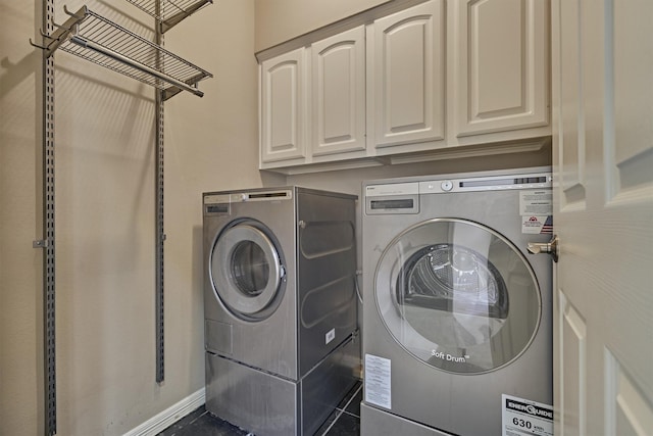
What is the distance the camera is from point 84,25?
3.74ft

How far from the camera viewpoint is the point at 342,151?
1736 millimetres

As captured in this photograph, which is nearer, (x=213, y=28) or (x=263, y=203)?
(x=263, y=203)

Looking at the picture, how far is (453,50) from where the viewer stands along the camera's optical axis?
140cm

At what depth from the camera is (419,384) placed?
116 centimetres

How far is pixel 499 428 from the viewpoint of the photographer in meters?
1.03

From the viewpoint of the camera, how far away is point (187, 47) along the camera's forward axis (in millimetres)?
1557

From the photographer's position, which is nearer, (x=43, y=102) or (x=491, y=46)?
(x=43, y=102)

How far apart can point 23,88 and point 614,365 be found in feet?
5.69

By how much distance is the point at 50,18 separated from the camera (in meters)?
1.03

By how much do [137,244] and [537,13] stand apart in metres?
2.04

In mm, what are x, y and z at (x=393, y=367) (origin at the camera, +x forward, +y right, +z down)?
(1214, 281, 627)

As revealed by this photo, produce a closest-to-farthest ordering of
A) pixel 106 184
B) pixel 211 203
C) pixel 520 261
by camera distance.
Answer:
pixel 520 261, pixel 106 184, pixel 211 203

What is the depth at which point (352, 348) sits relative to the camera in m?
1.81

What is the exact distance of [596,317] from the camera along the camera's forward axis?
448 mm

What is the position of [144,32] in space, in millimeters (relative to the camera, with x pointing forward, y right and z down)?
(1378, -871, -888)

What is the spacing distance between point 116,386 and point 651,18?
6.09 feet

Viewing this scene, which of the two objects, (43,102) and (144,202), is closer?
(43,102)

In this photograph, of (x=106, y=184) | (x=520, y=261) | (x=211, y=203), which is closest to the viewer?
(x=520, y=261)

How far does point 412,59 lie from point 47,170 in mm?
1661

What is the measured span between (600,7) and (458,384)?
1152mm

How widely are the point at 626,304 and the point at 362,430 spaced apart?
4.25ft

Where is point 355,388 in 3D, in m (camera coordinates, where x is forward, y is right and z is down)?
(1.77, 0.18, 1.05)
